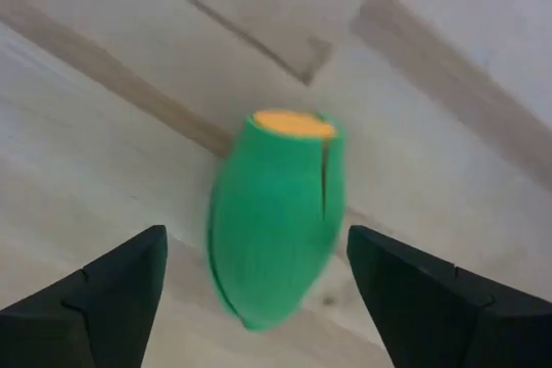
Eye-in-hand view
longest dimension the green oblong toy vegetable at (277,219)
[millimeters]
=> It's 83 millimeters long.
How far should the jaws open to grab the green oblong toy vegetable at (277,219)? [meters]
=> 0.048 meters wide.
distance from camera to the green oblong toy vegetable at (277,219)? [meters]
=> Looks like 0.109 meters.
